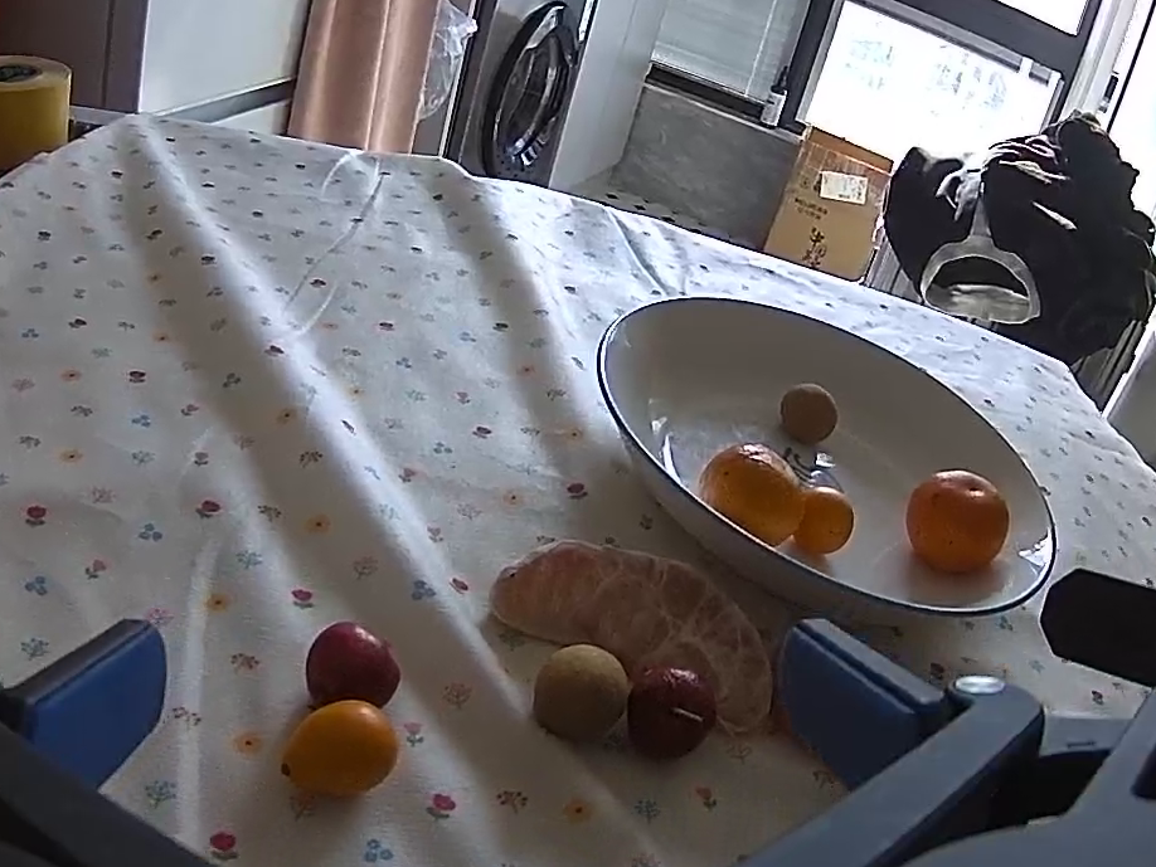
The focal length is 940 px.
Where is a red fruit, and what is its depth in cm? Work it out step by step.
Position in the image: (351, 663)
Edges: (305, 665), (398, 665)
Span in pixels = 398 − 305 = 93 px
Physical span ≈ 2.5 cm
Distance from the camera = focal length × physical span / span in pixels = 940 × 2.5 / 93 = 25.3 cm
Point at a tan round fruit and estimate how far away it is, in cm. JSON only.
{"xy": [581, 691], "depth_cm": 24.7}
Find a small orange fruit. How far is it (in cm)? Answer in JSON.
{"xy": [341, 748], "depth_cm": 21.4}
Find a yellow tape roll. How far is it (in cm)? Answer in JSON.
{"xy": [3, 110], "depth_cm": 46.8}
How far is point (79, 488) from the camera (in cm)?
28.5
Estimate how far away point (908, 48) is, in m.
2.524
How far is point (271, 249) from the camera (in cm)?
46.2
